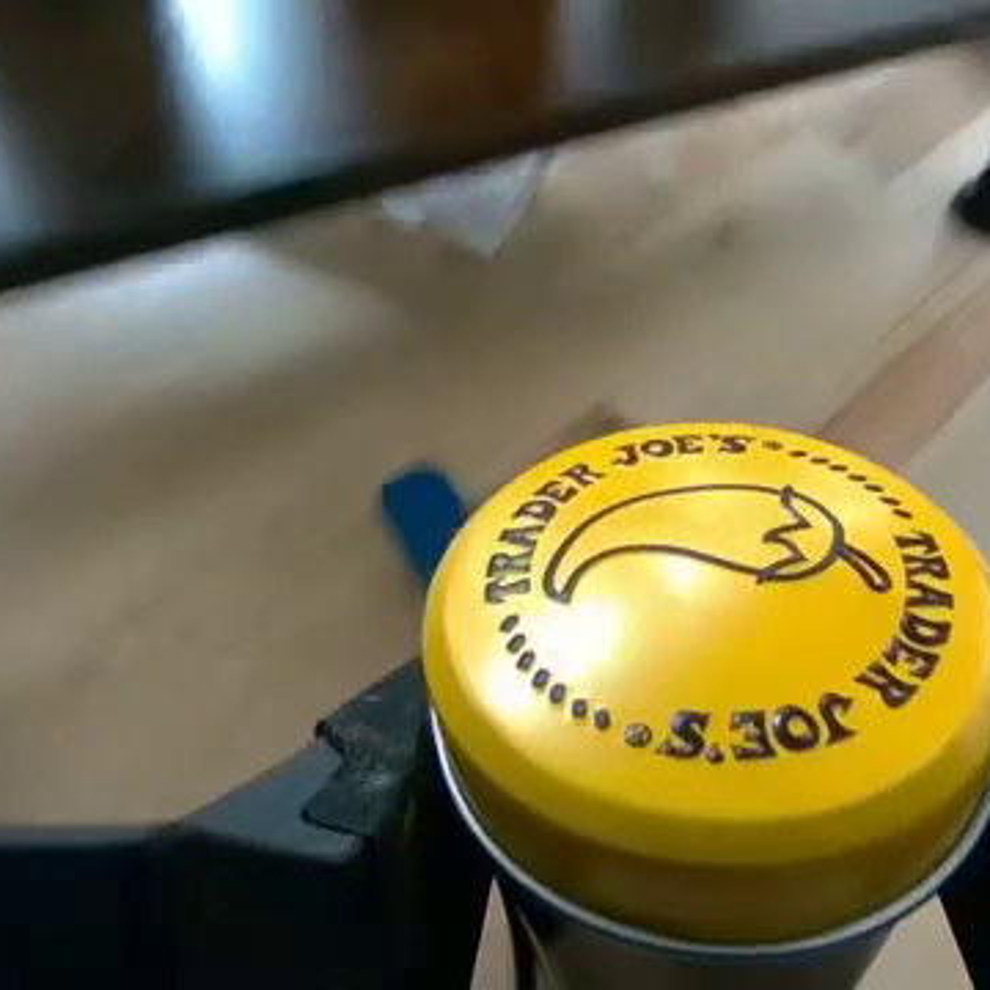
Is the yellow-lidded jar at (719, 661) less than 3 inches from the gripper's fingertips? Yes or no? yes
